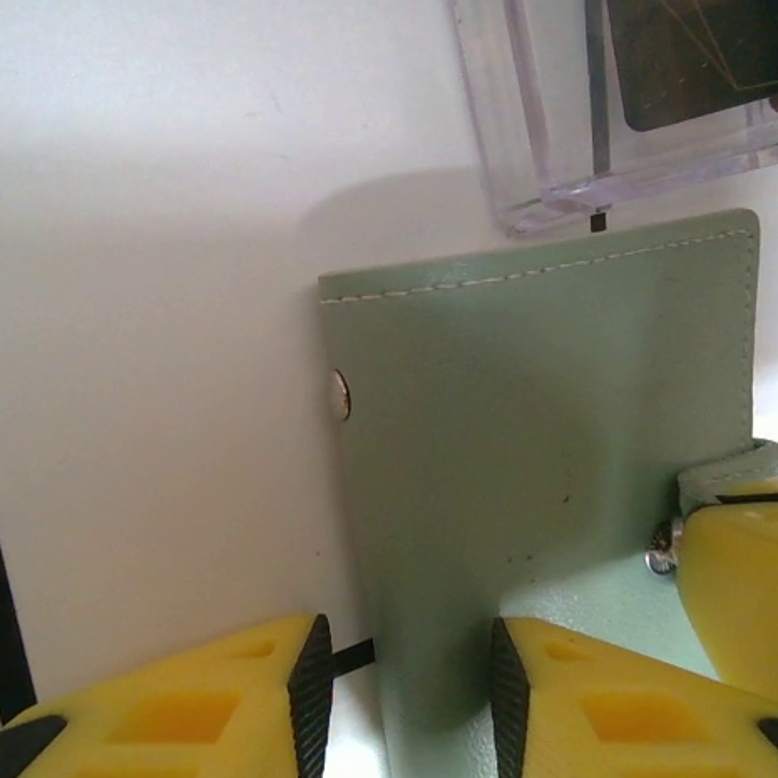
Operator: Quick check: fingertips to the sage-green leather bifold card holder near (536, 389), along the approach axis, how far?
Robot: 1.3 centimeters.
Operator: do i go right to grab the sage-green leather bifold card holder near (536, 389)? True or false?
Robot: True.
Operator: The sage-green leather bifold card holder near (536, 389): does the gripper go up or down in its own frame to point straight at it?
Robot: Up.
